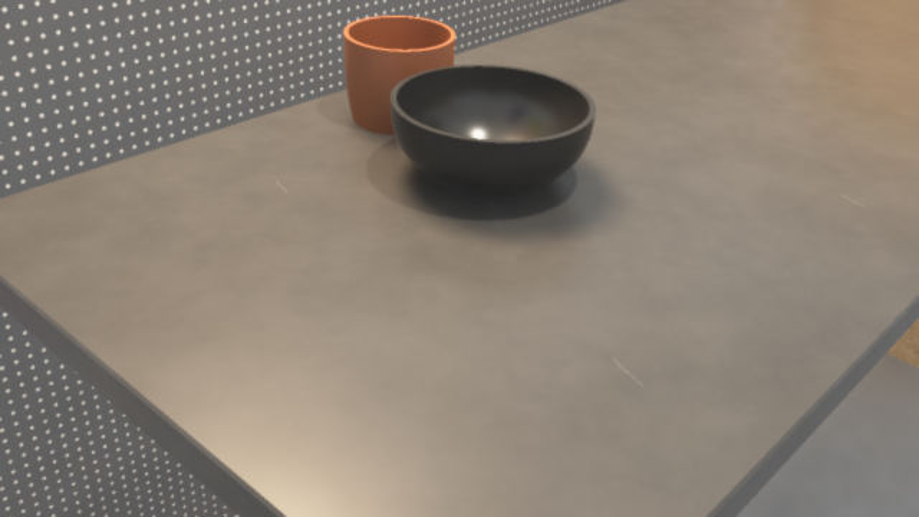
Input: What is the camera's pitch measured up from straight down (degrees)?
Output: around 59 degrees
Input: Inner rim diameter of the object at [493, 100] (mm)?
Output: around 158 millimeters
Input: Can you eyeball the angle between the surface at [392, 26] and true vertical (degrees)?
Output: around 0 degrees
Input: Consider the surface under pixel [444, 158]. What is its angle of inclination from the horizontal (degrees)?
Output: around 79 degrees
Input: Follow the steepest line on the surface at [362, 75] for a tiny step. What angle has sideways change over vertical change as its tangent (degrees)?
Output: around 2 degrees
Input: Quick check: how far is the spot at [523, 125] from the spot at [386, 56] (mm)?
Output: around 135 millimeters
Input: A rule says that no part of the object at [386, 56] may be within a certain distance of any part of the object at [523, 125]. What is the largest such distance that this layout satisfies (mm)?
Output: around 9 millimeters
